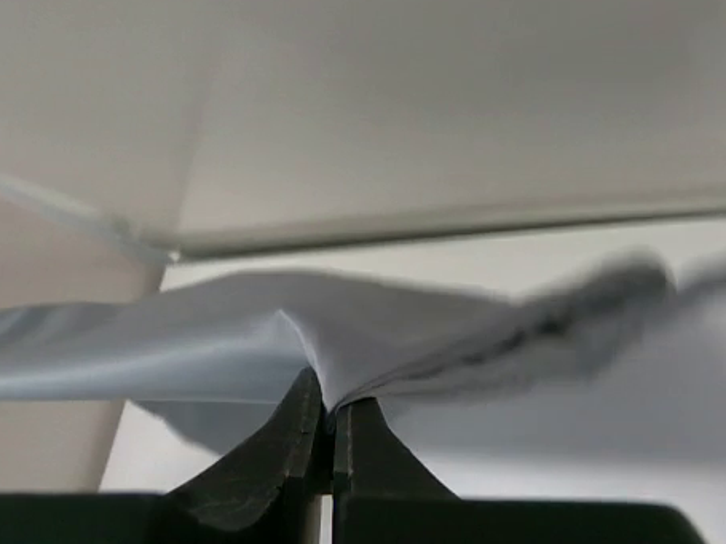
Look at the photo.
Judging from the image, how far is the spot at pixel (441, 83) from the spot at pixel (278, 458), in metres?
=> 0.319
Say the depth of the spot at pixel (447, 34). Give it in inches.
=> 12.9
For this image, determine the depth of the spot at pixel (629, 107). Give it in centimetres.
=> 35.9
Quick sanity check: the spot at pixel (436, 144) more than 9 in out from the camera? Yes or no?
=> yes
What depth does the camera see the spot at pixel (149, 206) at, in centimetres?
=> 69.8
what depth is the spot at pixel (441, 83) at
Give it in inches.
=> 14.6
